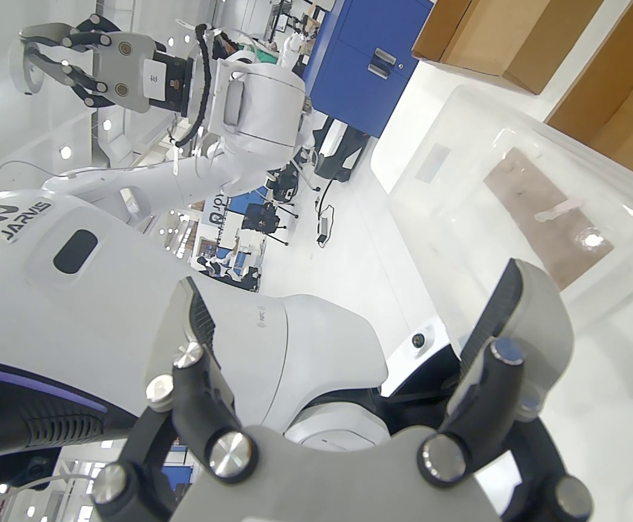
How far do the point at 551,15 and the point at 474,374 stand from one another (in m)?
0.440

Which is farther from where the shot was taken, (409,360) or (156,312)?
(409,360)

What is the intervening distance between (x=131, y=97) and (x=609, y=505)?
1.884 ft

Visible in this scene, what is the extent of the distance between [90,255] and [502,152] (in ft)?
1.745

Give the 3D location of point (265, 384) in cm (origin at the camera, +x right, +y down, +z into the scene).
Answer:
(-6.4, 16.5, 38.6)

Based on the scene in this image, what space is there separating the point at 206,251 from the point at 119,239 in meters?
4.181

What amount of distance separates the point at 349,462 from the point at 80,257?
0.362m

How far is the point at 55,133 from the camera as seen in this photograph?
3.954 meters

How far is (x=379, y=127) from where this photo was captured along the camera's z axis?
1.493 metres

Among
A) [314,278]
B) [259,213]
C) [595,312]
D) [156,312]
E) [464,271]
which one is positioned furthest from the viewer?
[259,213]

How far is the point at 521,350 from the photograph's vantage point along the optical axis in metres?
0.075

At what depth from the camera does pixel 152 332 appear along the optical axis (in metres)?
0.318

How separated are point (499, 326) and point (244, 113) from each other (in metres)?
0.350

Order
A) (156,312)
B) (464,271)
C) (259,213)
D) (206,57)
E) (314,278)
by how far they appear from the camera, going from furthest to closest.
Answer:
(259,213), (314,278), (464,271), (156,312), (206,57)

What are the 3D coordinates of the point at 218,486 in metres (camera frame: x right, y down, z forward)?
(-0.019, 0.044, 0.055)

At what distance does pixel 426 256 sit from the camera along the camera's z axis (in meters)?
0.393

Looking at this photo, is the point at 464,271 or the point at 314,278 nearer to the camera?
the point at 464,271

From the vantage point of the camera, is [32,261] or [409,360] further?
[409,360]

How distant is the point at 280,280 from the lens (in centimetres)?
377.8

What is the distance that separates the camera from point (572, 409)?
24.3 cm

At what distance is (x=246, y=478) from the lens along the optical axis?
0.184ft

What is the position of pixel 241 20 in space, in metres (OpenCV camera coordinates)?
(-1.549, -5.024, 5.851)

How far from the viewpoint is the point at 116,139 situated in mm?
5096
